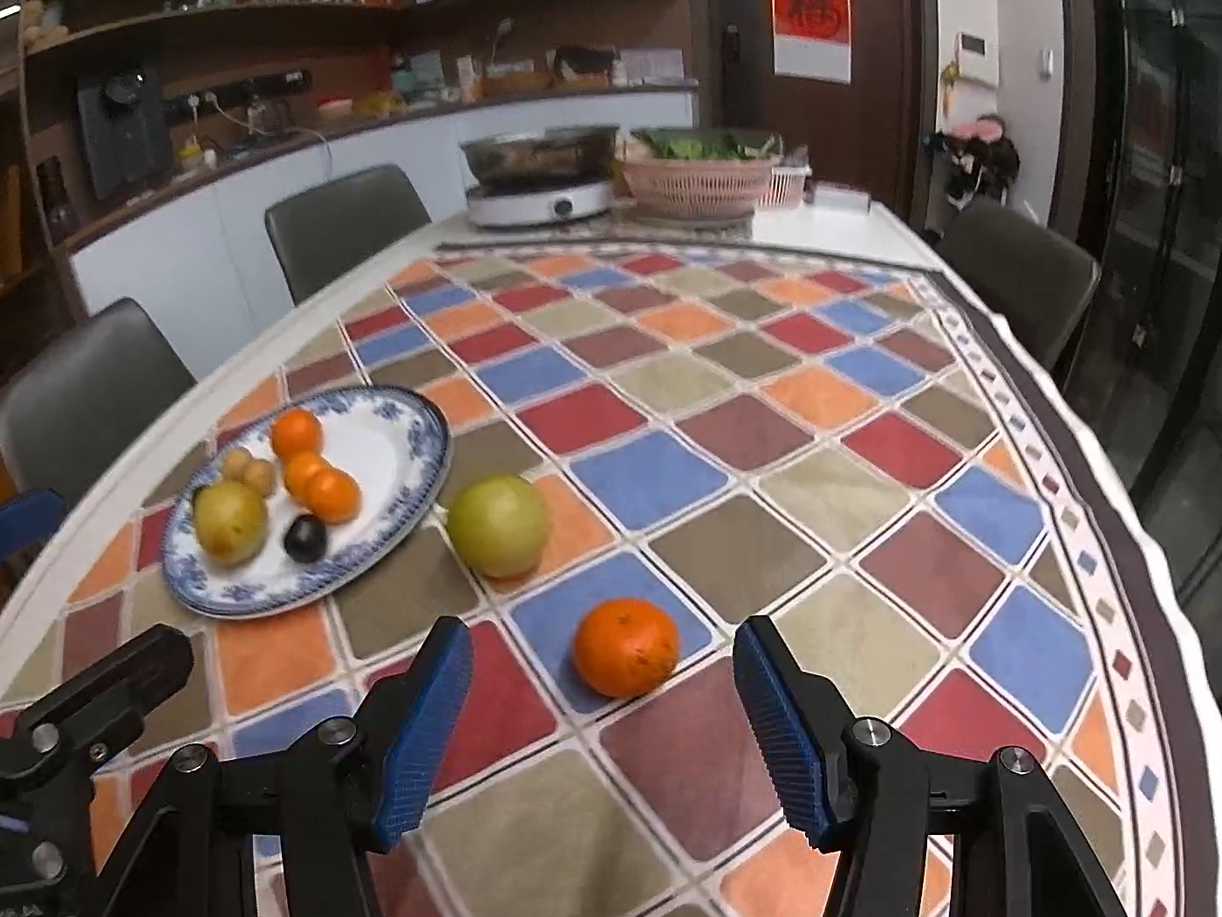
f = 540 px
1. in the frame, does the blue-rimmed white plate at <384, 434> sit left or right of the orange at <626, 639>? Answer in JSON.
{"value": "left"}
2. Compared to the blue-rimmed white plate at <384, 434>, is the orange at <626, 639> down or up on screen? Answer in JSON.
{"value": "down"}
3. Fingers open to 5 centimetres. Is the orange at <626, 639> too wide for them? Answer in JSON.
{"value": false}
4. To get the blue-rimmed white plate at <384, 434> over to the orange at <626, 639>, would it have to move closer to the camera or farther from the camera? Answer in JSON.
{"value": "closer"}
